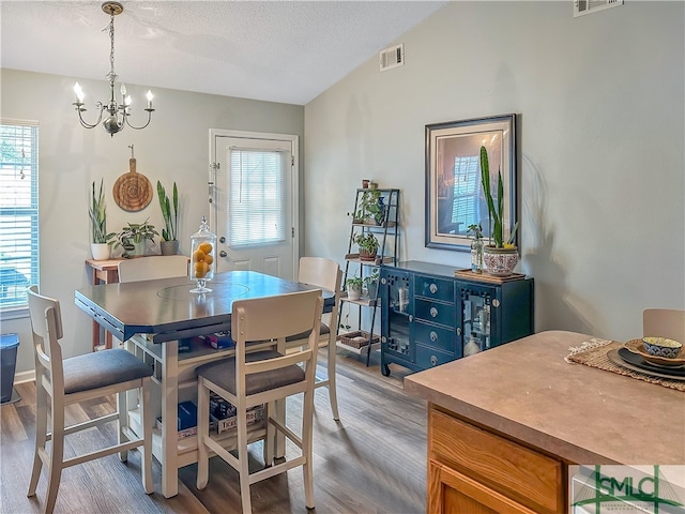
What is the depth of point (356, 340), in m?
4.484
